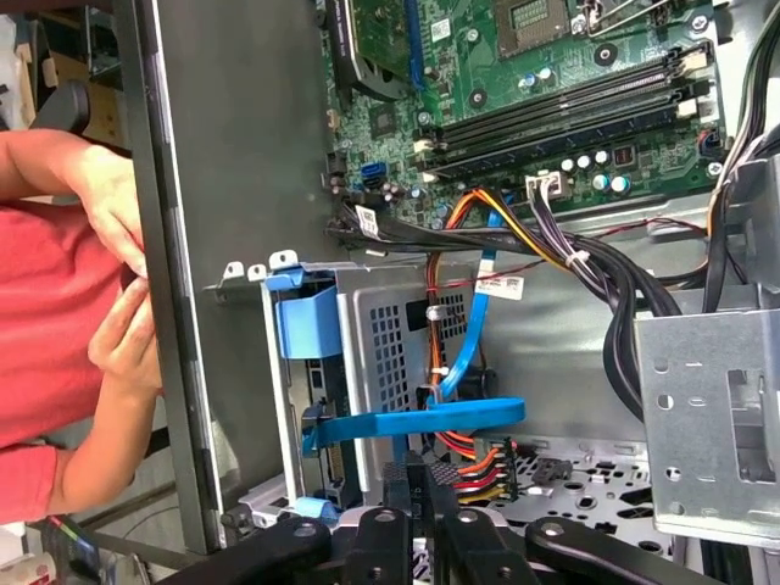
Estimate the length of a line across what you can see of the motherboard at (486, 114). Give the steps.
Physical size ≈ 25.0 cm
Edges: (328, 114), (720, 114)
Size in the image = 720 − 328 = 392 px
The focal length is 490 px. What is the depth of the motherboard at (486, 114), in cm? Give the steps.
Distance from the camera = focal length × physical size ÷ size in the image = 490 × 25.0 ÷ 392 = 31.2 cm
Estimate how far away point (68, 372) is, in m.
0.670
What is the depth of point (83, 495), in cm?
64.9
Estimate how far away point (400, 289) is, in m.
0.252
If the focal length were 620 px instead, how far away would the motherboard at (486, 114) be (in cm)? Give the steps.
Distance from the camera = focal length × physical size ÷ size in the image = 620 × 25.0 ÷ 392 = 39.5 cm
